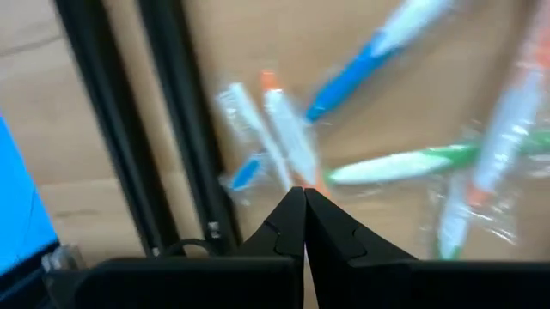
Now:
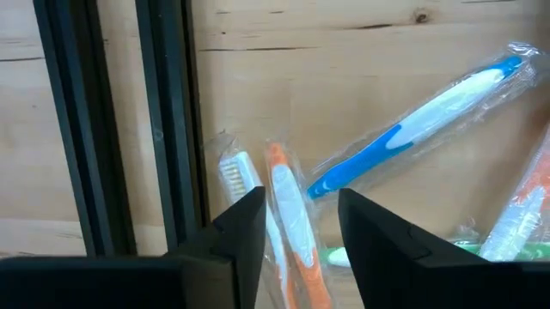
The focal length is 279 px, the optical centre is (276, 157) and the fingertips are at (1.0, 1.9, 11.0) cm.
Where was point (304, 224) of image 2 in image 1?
[303, 146]
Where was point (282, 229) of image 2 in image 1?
[283, 153]
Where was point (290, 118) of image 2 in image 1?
[276, 45]
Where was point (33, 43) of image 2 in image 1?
[49, 28]
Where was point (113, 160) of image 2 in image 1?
[133, 117]
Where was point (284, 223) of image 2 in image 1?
[285, 147]
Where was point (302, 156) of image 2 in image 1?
[294, 80]
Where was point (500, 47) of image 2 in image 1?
out of view
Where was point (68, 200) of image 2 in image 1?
[102, 159]
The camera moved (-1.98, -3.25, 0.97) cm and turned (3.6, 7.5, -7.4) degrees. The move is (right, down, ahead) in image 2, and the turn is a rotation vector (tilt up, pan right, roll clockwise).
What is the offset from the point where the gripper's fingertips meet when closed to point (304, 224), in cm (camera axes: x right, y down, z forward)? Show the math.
In image 1: (303, 146)
Lens distortion: small
Corrected for the turn = (303, 146) rotated by (-3.6, -7.5, 7.4) degrees = (267, 165)
Disparity in y = 165 - 224 = -59 px
Pixels from centre = 165 - 157 = 8 px
Depth = (focal length * move down - pixels from centre * move ahead) / disparity = (279 * (-3.25) - 8 * 0.97) / (-59) = (-906.75 - 7.76) / (-59) = -914.51 / (-59) = 15.5 cm
Right of the camera = (x - centre x) * depth / focal length = (304 - 276) * 15.5 / 279 = 1.6 cm
Down from the camera = (y - centre y) * depth / focal length = (224 - 157) * 15.5 / 279 = 3.7 cm
From the fingertips = (right, down, depth) - fingertips = (1.6, 3.7, 15.5) - (1.0, 1.9, 11.0) = (0.6, 1.8, 4.5) cm
Between the fingers? no
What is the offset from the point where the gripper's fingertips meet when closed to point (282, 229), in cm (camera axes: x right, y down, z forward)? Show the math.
In image 1: (283, 153)
Lens distortion: small
Corrected for the turn = (283, 153) rotated by (-3.6, -7.5, 7.4) degrees = (246, 169)
Disparity in y = 169 - 229 = -60 px
Pixels from centre = 169 - 157 = 12 px
Depth = (focal length * move down - pixels from centre * move ahead) / disparity = (279 * (-3.25) - 12 * 0.97) / (-60) = (-906.75 - 11.64) / (-60) = -918.39 / (-60) = 15.3 cm
Right of the camera = (x - centre x) * depth / focal length = (282 - 276) * 15.3 / 279 = 0.3 cm
Down from the camera = (y - centre y) * depth / focal length = (229 - 157) * 15.3 / 279 = 3.9 cm
From the fingertips = (right, down, depth) - fingertips = (0.3, 3.9, 15.3) - (1.0, 1.9, 11.0) = (-0.7, 2.0, 4.3) cm
Between the fingers? no
